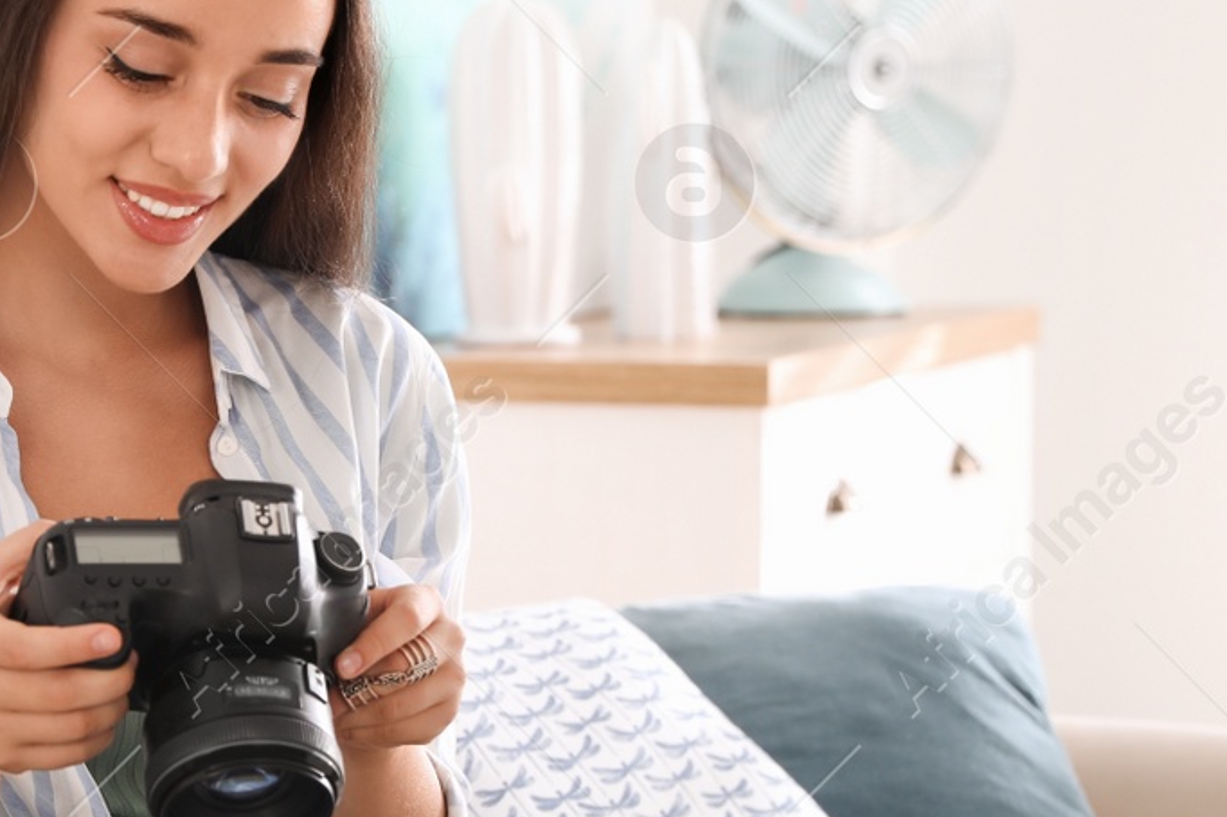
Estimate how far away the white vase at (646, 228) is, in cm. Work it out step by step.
Edges: (665, 19), (665, 341)
Actual size ≈ 34.0 cm
Apparent size = 341 - 19 = 322 px
Focal length ≈ 2620 px
Distance from the camera = focal length * actual size / apparent size = 2620 * 34.0 / 322 = 276.6 cm
